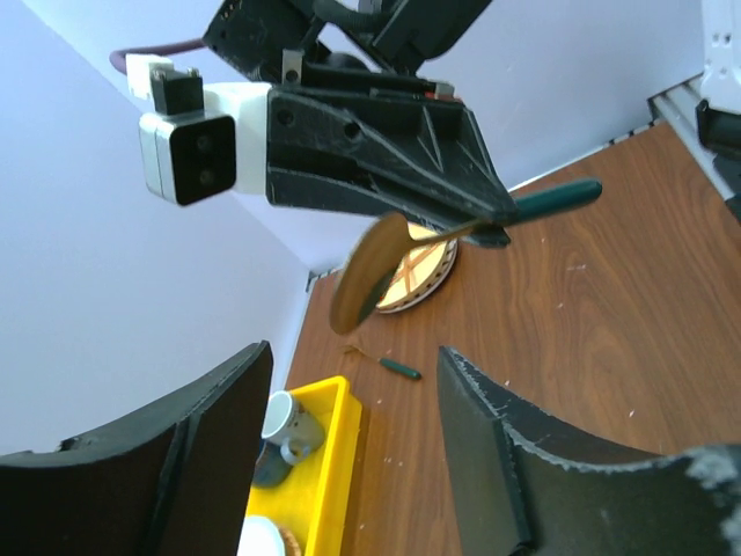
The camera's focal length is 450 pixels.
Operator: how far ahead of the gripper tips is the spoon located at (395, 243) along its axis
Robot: 1.3 inches
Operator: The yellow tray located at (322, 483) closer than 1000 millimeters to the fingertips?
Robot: yes
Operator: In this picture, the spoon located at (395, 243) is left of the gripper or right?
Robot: right
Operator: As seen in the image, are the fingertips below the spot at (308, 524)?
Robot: no
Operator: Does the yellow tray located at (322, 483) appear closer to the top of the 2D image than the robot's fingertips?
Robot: no
